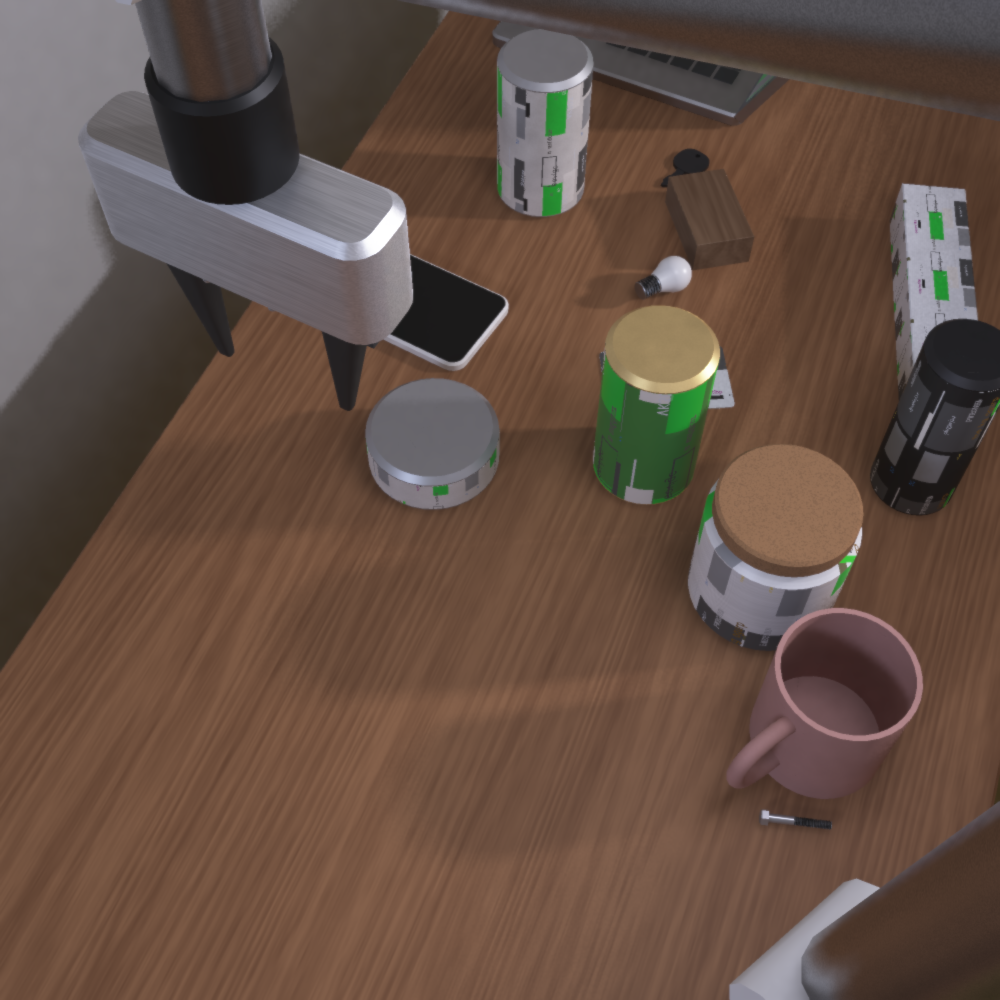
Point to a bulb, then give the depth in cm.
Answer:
[665, 278], 90.4 cm

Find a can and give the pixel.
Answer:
[433, 443]

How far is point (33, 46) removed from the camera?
0.852 metres

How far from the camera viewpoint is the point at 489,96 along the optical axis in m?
1.041

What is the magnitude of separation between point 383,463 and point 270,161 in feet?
1.083

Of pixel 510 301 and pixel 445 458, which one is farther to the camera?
pixel 510 301

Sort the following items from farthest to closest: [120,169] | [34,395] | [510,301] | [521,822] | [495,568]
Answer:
[34,395], [510,301], [495,568], [521,822], [120,169]

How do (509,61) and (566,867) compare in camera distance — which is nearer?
(566,867)

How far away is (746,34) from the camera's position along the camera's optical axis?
0.211 meters

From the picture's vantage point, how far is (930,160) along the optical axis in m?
1.000

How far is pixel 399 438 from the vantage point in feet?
2.648

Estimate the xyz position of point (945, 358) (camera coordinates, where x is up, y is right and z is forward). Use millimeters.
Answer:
(79, 248, 715)

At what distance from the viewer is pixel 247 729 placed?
736 mm

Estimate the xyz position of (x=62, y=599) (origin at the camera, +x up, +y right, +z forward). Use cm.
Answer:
(-6.1, -26.6, 78.3)

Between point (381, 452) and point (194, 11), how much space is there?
1.308ft

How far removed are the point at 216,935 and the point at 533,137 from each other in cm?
55.8

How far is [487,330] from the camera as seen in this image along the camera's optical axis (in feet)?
2.928

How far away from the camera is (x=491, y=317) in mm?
898

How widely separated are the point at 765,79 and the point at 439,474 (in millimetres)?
445
